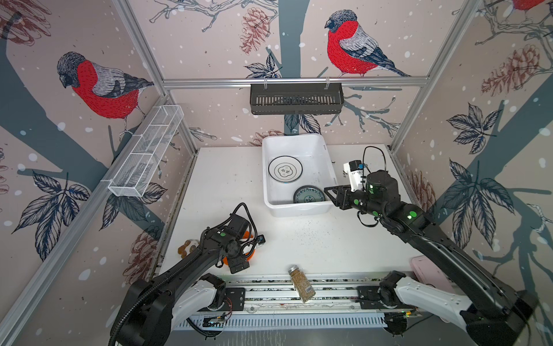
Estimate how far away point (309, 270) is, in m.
0.814
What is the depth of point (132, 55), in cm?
79.9
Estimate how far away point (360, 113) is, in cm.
110.5
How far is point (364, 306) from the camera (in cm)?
72.8
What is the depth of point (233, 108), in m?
1.079
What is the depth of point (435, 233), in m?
0.469
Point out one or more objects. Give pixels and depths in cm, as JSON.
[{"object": "white plate green rim", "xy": [282, 169], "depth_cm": 111.1}, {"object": "glass spice jar", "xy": [306, 291], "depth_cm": 72.3}]
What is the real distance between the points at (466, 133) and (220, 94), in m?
1.028
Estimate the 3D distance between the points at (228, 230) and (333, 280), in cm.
46.2
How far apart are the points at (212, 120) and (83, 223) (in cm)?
71.2
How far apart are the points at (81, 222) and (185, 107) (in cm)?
68.5
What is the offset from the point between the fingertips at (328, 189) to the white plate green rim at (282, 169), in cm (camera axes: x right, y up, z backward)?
-15.4, 6.5, -39.9
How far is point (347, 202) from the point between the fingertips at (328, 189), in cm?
10.3
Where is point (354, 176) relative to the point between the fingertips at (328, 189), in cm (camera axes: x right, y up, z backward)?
6.1, 4.7, 8.1
